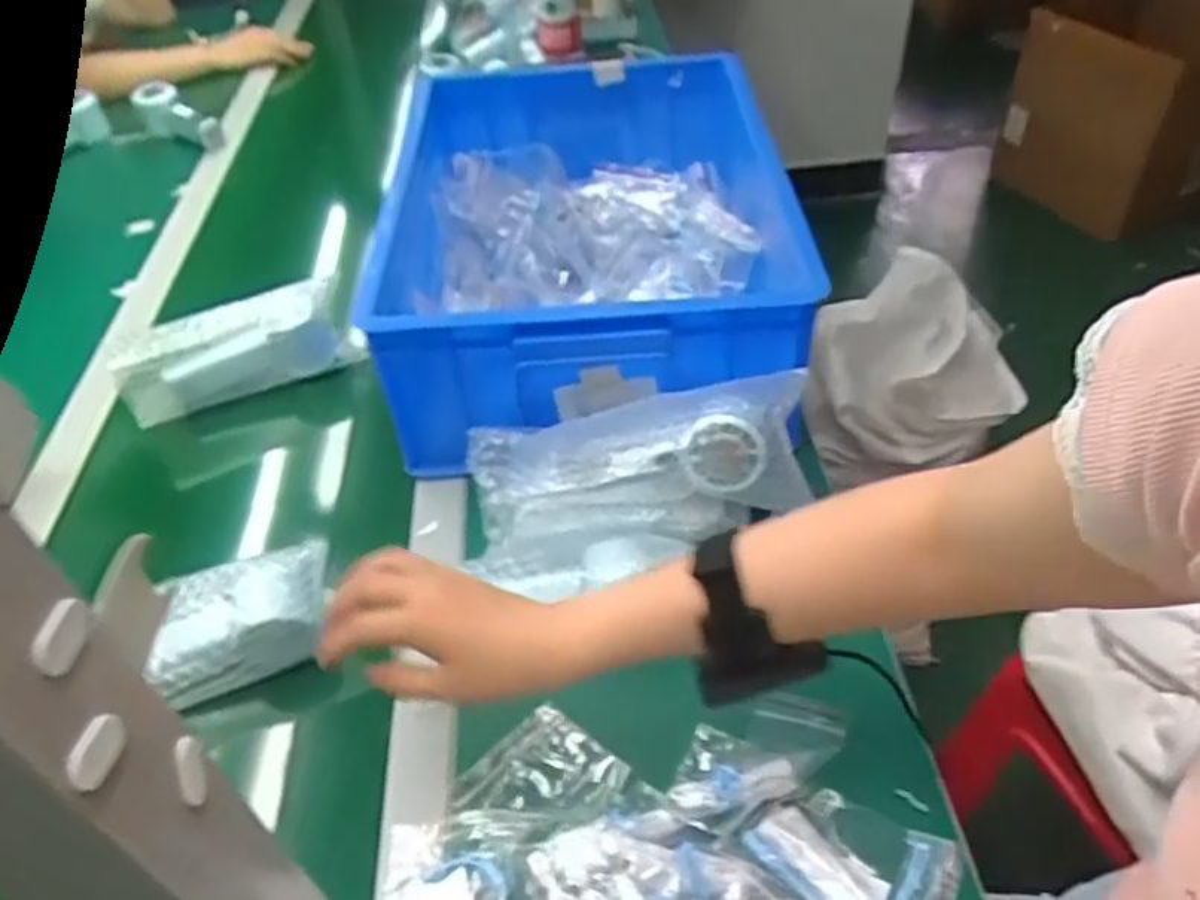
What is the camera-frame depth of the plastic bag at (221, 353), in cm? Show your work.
Opposite edges: (125, 404), (355, 332)
Real size across the view ≈ 22.3 cm
Apparent size = √((355 − 125)² + (404 − 332)²) = 241 px
Focal length ≈ 870 px
Distance from the camera = focal length × real size ÷ apparent size = 870 × 22.3 ÷ 241 = 80.5 cm
